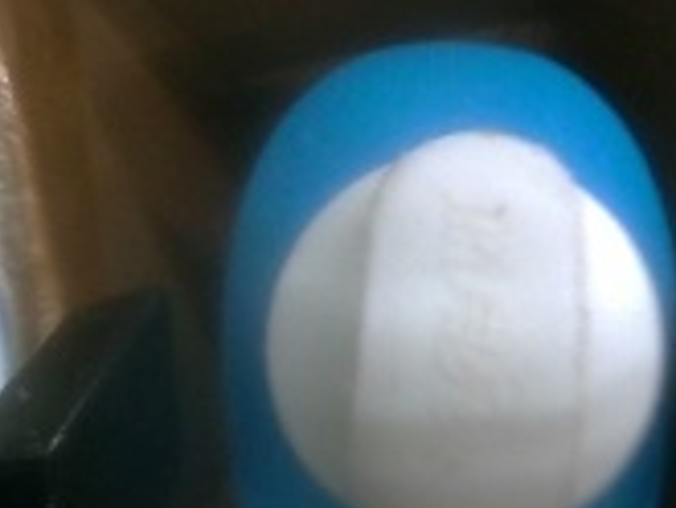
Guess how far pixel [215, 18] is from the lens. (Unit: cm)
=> Pixel [215, 18] sits about 19.3cm away.
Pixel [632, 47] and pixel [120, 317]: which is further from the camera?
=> Pixel [632, 47], I'd say.
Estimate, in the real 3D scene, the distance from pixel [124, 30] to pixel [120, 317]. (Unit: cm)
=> roughly 7.8cm
